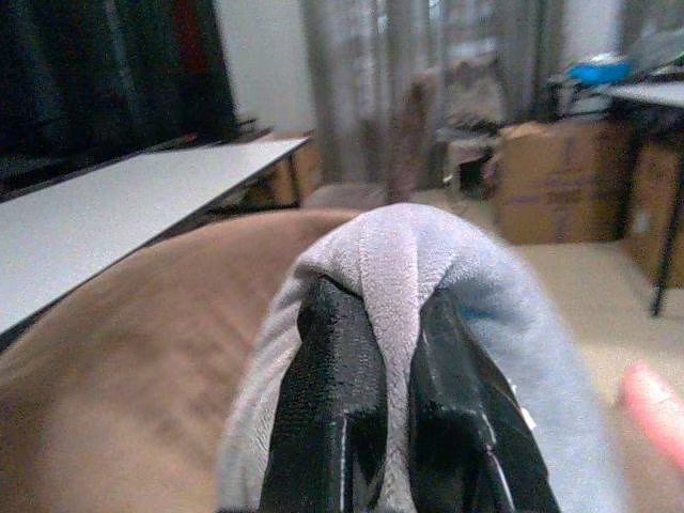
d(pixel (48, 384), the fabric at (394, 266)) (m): 0.480
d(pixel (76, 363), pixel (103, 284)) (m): 0.132
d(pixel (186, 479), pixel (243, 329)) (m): 0.216
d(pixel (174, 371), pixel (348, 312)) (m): 0.507
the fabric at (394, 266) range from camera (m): 0.078
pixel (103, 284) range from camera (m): 0.564
